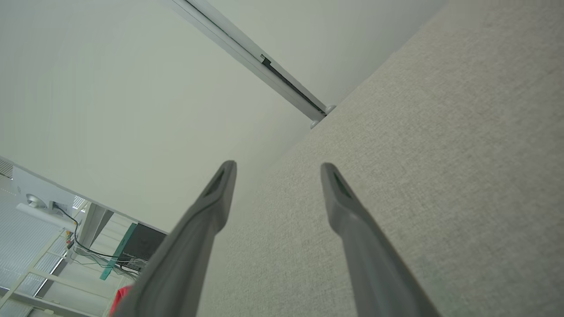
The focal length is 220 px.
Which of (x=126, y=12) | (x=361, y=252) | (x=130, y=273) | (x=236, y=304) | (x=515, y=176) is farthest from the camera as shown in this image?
(x=130, y=273)

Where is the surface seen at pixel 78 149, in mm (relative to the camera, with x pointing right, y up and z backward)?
(-793, 26, -817)

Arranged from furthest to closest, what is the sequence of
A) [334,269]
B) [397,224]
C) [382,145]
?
[382,145], [334,269], [397,224]

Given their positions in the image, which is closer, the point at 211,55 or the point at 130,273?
the point at 211,55

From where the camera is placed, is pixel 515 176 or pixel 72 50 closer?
pixel 515 176

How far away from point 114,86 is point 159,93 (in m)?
0.146

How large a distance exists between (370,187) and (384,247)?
0.543ft

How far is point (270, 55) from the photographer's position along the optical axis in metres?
0.613

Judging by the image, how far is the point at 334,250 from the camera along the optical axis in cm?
21.0

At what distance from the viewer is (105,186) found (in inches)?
36.83

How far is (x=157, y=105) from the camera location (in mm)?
707

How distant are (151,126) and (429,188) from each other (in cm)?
82.9

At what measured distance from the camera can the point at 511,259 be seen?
114mm

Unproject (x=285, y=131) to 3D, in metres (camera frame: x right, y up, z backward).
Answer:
(0.019, 0.085, -0.749)

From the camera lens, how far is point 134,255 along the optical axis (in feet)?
5.947

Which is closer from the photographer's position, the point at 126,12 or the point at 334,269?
the point at 334,269

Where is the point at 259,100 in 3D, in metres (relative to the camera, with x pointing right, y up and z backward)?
(-0.066, 0.178, -0.689)

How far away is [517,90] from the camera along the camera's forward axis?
6.16 inches

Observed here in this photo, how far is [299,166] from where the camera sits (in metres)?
0.363

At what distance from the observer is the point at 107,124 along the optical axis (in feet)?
2.470

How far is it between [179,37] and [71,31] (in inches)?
12.44

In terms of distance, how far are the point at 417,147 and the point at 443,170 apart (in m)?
0.036

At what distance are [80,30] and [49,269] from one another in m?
2.776
